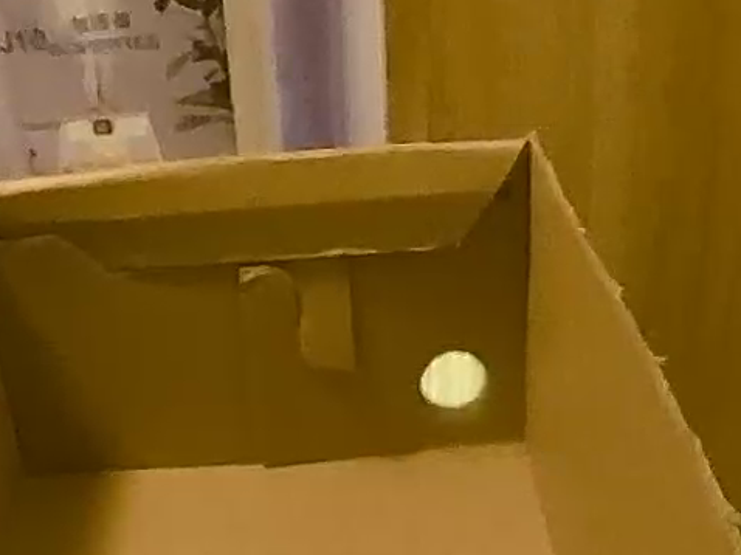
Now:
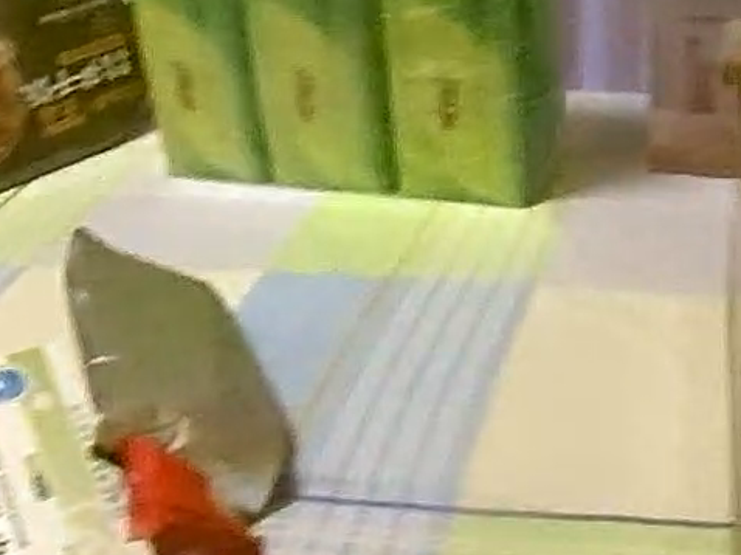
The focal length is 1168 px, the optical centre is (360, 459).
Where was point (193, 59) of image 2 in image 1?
out of view
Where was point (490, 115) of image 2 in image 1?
out of view
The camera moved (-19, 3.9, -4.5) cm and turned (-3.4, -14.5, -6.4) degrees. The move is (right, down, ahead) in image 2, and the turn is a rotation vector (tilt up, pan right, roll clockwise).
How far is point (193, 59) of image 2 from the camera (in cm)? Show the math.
In image 1: out of view, so can't triangulate
Depth by eye ≈ 66.9 cm
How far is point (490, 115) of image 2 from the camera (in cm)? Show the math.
In image 1: out of view, so can't triangulate
Depth by eye ≈ 61.4 cm
